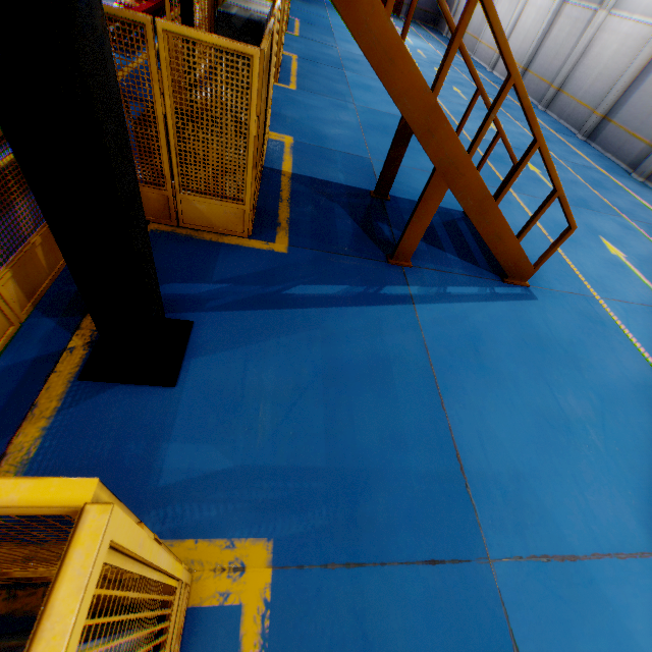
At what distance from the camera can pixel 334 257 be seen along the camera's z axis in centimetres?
511

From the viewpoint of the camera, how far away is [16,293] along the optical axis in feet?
10.3

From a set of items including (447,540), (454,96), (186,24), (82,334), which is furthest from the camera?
(454,96)

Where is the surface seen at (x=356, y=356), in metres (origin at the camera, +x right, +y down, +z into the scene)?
(0.37, 0.37, 3.96)

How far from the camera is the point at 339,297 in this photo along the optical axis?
4547 millimetres

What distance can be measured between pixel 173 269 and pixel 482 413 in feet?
13.7

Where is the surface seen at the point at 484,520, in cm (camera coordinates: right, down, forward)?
(149, 183, 307)

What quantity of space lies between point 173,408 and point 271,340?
124 cm

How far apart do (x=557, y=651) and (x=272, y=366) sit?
133 inches

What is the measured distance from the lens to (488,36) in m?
23.9

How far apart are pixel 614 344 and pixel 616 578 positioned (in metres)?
3.74

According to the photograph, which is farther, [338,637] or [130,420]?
[130,420]

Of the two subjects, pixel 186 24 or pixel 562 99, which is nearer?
pixel 186 24

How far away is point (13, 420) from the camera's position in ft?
8.82

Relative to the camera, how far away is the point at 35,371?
9.76 feet

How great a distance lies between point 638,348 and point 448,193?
4.81 m

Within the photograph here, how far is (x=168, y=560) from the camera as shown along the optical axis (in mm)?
1362

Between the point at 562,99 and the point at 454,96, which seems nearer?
the point at 454,96

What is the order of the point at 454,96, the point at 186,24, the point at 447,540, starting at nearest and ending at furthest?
the point at 447,540, the point at 186,24, the point at 454,96

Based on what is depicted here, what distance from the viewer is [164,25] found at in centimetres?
308

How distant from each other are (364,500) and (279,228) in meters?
4.05

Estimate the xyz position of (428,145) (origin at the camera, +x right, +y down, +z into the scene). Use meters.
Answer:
(1.26, -2.22, 4.01)

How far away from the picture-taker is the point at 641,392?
15.7 ft
